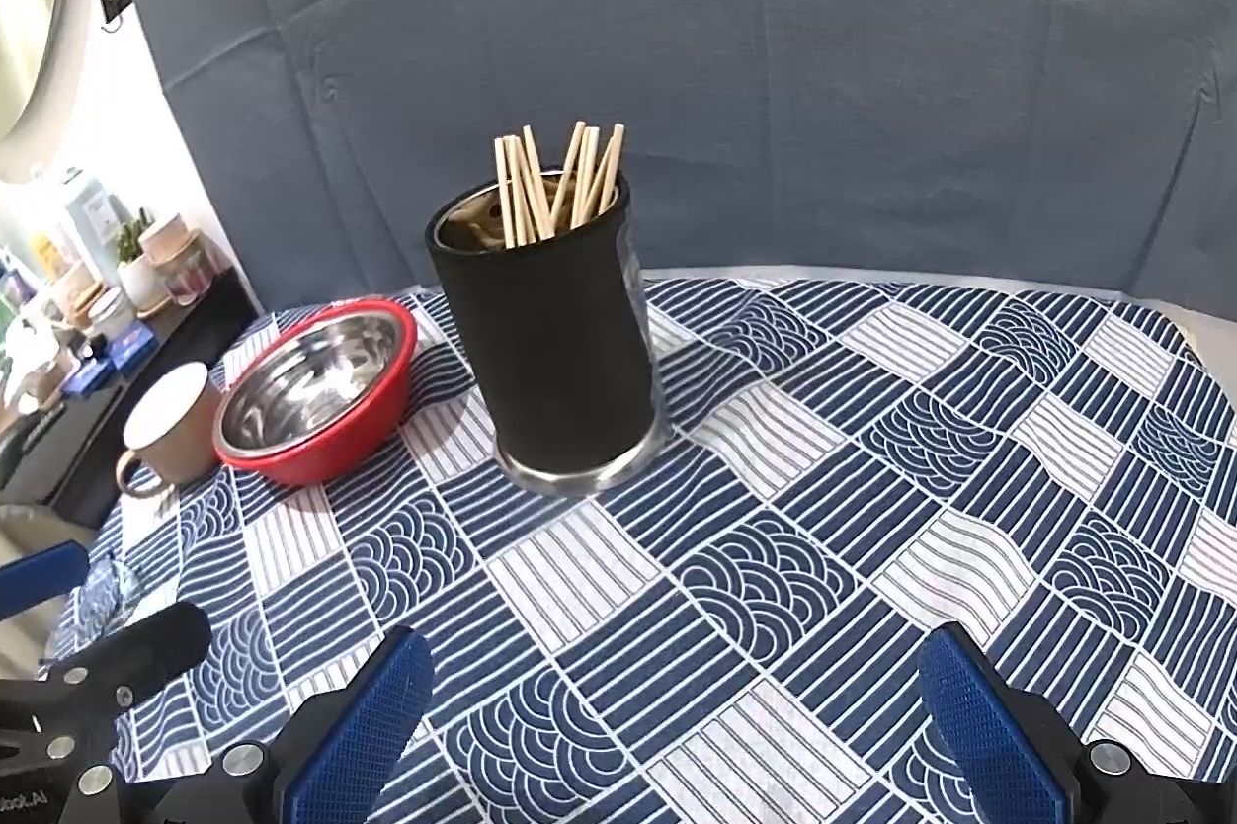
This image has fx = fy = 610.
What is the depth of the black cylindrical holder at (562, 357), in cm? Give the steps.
Physical size ≈ 9.8 cm
Edges: (465, 350), (646, 322)
Apparent size = √((646 - 465)² + (350 - 322)²) = 183 px
Distance from the camera = focal length · physical size / apparent size = 610 · 9.8 / 183 = 32.7 cm
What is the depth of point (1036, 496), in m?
0.32
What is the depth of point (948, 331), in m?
0.42
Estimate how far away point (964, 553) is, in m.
0.30
